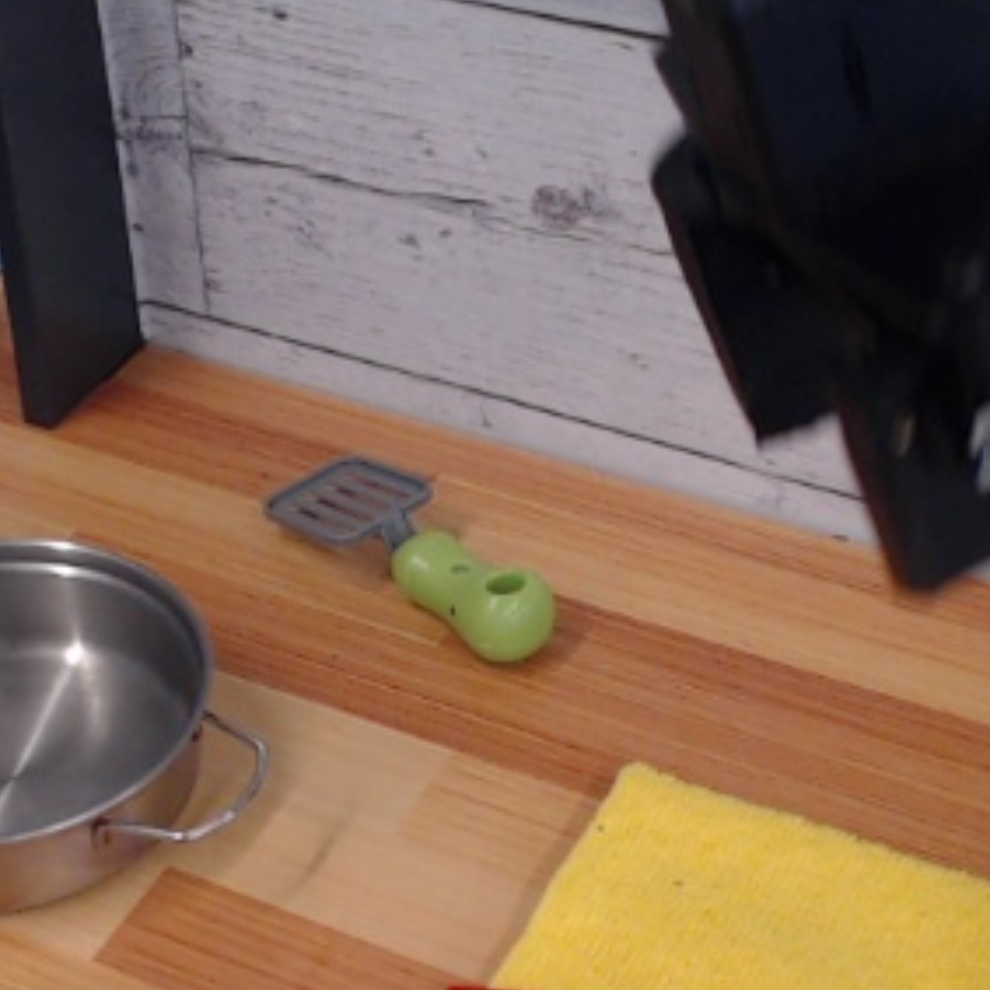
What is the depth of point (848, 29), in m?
0.281
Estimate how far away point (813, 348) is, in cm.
36.1
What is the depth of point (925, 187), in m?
0.290
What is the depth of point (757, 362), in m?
0.359
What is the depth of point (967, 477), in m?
0.315
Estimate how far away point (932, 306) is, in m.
0.273
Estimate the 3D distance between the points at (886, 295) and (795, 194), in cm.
2.5
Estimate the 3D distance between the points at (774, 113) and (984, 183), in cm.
3.0
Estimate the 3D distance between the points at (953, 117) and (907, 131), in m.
0.007
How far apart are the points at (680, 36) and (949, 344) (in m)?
0.060
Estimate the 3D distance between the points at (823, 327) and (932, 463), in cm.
6.7
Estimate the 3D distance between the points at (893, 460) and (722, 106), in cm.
5.4
